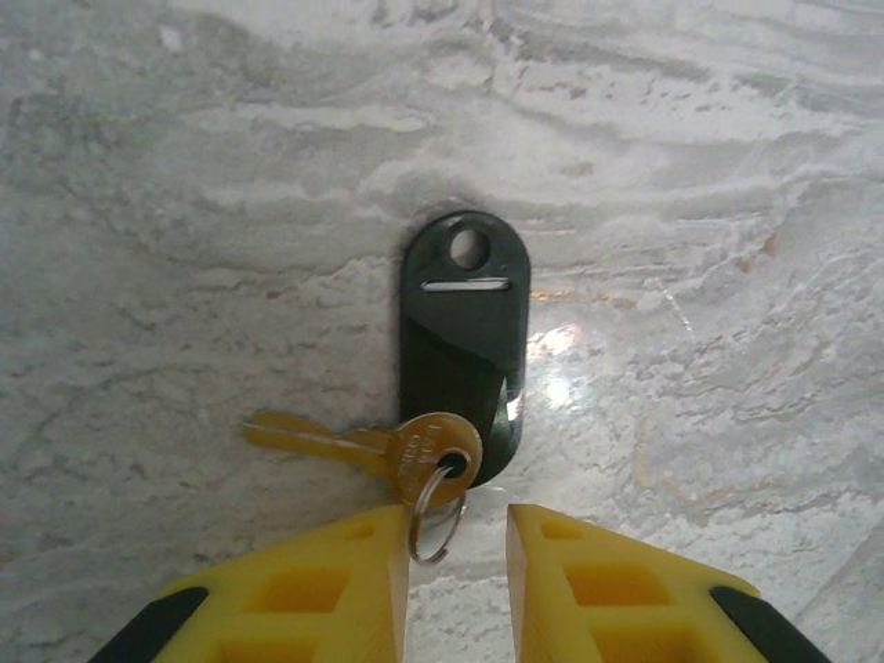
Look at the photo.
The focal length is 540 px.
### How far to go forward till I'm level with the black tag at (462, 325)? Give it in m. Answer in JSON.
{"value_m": 0.013}

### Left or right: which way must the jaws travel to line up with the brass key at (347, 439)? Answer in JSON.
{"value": "left"}

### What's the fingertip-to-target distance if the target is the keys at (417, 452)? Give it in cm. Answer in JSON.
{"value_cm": 1.7}

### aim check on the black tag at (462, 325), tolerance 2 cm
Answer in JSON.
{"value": false}

